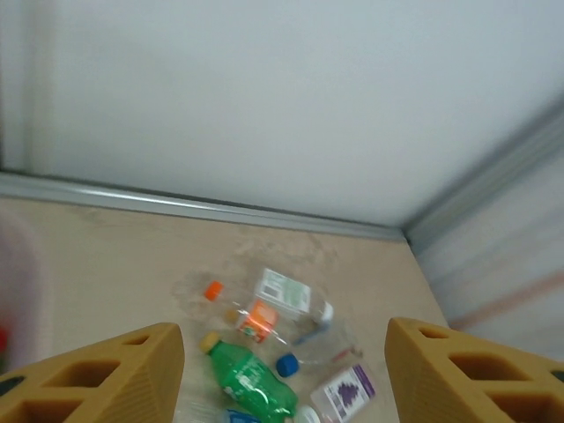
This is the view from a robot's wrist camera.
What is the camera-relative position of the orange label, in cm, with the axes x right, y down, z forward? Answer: (-3.1, 17.4, 51.4)
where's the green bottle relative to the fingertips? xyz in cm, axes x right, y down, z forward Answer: (-4.7, 18.7, 35.9)
